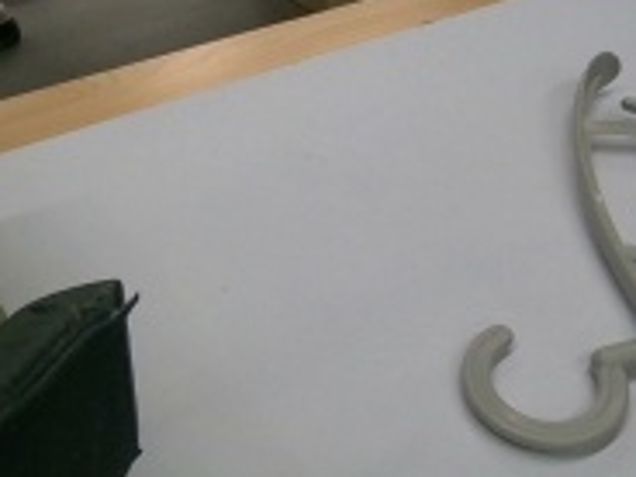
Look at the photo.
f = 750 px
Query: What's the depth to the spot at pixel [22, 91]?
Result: approx. 167.6 centimeters
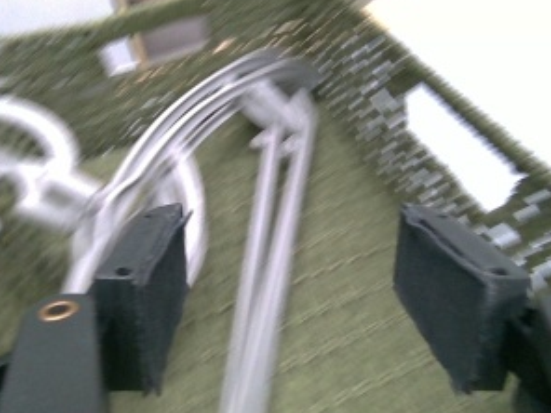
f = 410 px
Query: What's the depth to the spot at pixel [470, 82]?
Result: approx. 38.5 centimeters
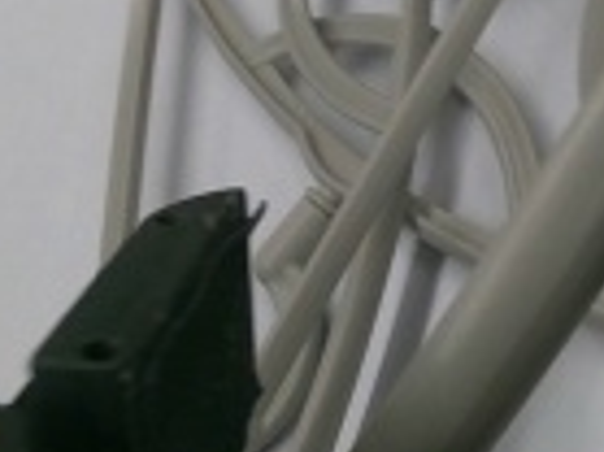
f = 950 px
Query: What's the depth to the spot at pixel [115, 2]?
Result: approx. 34.3 centimeters
